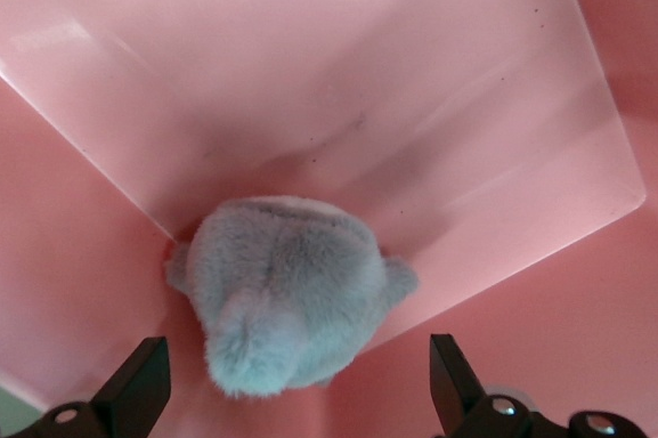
What's the horizontal offset of the pink container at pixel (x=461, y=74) from the tool tip in this view, in millimeters? Number only. Count left as positive.
-70
remaining end effector advance to the pink container, in millimeters? Number only.
44
how should u move the fingers to reach the plush toy (side, height, depth)
Use millimeters. Number only. Use signs: + is left and down and forward.
(4, -23, -1)
